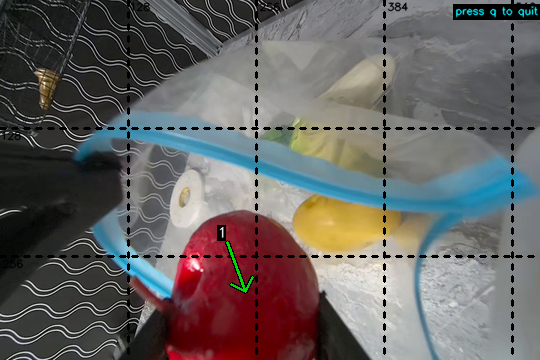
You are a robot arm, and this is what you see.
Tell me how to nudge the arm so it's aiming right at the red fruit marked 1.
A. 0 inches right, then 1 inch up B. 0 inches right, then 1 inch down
A. 0 inches right, then 1 inch up
